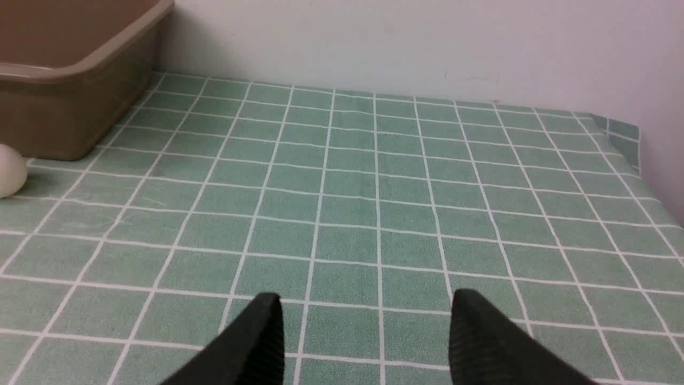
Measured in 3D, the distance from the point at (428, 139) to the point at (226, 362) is 44.1 centimetres.
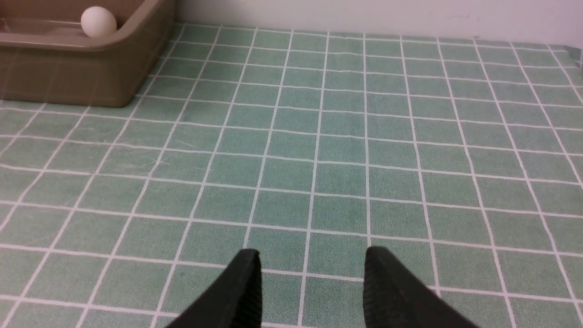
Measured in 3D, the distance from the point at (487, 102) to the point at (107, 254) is 40.3 centimetres.
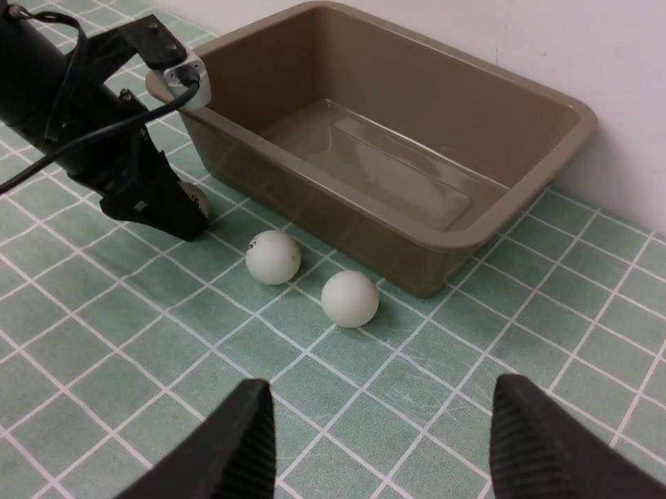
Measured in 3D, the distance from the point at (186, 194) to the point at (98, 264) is 8.8 centimetres.
